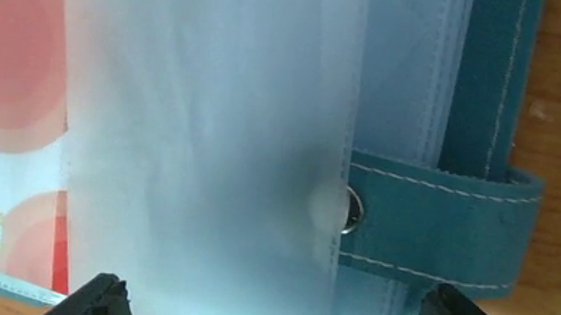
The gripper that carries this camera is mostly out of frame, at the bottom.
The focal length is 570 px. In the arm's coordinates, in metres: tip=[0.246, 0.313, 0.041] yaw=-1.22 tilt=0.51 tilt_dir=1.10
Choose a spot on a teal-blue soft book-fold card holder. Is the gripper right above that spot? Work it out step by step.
Teal-blue soft book-fold card holder: at (452, 223)
Spot straight below the gripper: (299, 281)
Offset right in the image ≈ 0.027 m
Offset up in the image ≈ 0.013 m
Image right, in the arm's axes = (cos(yaw), sin(yaw)) = (cos(-1.22), sin(-1.22)) = (0.344, -0.939)
Image up, in the arm's axes = (-sin(yaw), cos(yaw)) = (0.939, 0.344)
Move = offset right × image right + offset up × image up = 0.027 × (0.344, -0.939) + 0.013 × (0.939, 0.344) = (0.021, -0.021) m
New position = tip + move = (0.246, 0.313) + (0.021, -0.021) = (0.267, 0.292) m
Length of the move = √(0.021² + (-0.021)²) = 0.030 m
Lined up (within 0.02 m)? 0.030 ≥ 0.02, so no
